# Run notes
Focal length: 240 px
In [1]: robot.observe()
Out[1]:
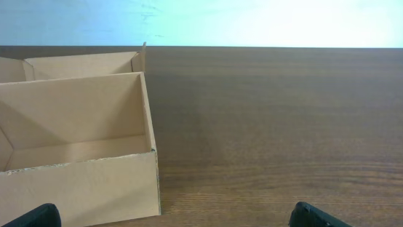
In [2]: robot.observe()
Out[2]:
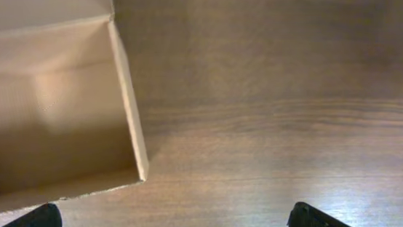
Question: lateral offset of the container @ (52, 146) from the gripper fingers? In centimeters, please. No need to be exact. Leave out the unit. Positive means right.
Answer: -15

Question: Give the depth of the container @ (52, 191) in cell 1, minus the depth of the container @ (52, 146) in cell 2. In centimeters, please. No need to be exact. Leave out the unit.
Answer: -9

